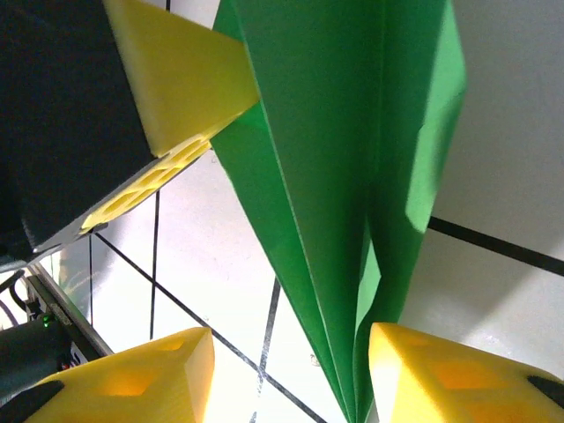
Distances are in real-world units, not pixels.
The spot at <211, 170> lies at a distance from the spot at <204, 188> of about 0.01 m.
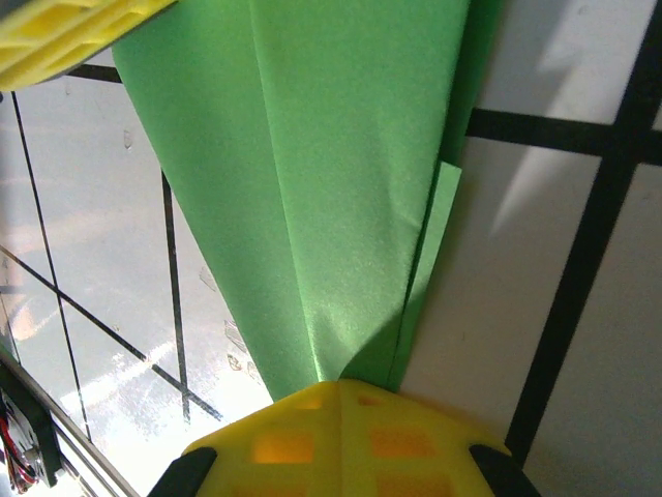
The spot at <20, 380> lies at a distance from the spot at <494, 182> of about 0.36 m.
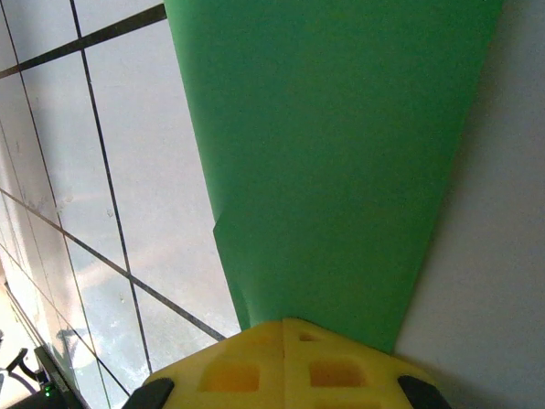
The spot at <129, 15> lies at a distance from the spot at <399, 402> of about 0.12 m.
